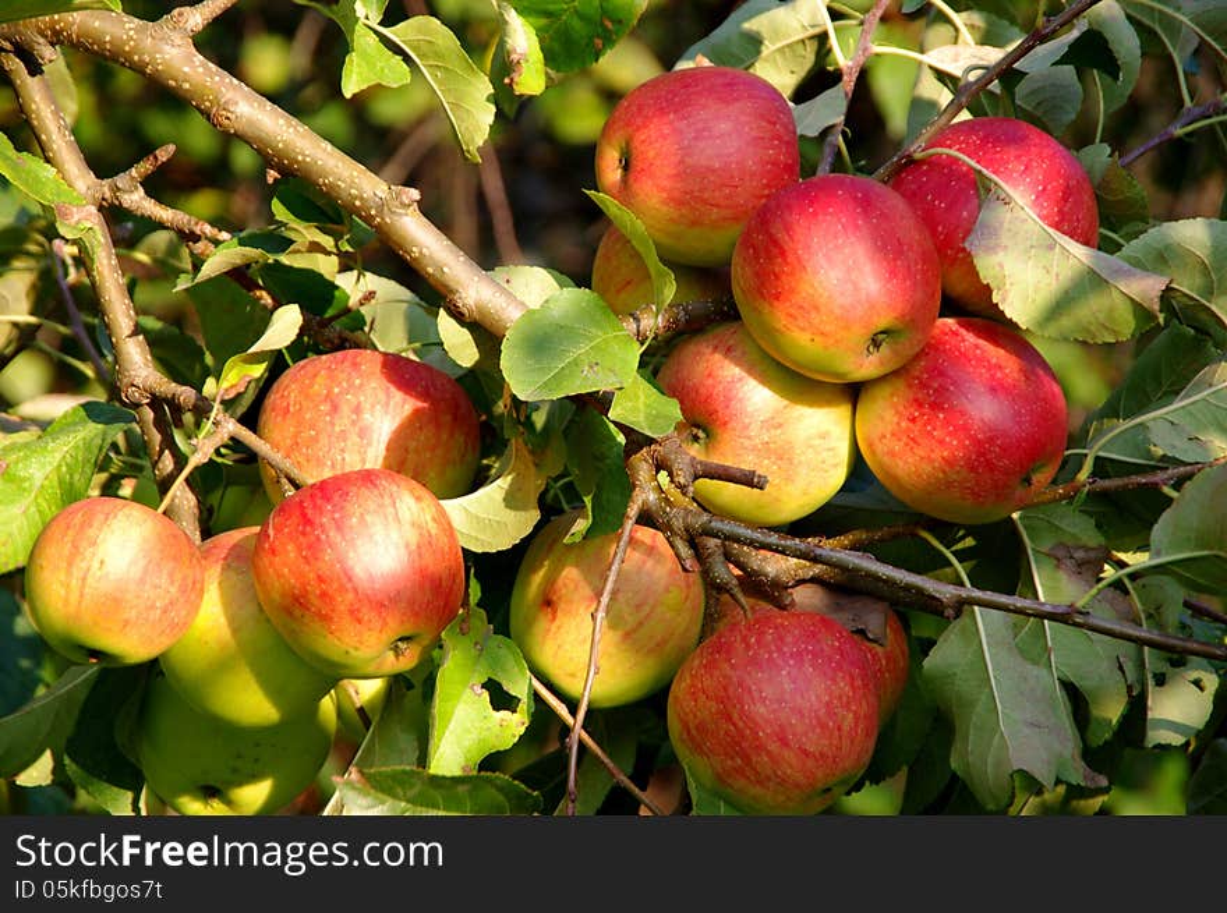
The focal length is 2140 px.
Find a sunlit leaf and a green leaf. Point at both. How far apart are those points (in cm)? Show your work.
Sunlit leaf: pixel (476, 696), depth ≈ 66.3 cm
Green leaf: pixel (1065, 583), depth ≈ 69.9 cm
Offset in the image plane ≈ 19.3 cm
Depth offset = 69.9 − 66.3 = 3.6 cm
Total distance = √(offset in the image plane² + depth offset²) = √(19.3² + 3.6²) = 19.6 cm
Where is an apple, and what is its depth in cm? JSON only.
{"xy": [371, 421], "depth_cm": 69.8}
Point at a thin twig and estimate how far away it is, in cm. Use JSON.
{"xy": [593, 745], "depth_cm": 65.8}
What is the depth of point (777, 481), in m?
0.70
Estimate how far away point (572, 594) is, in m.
0.70
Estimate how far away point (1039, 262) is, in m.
0.68
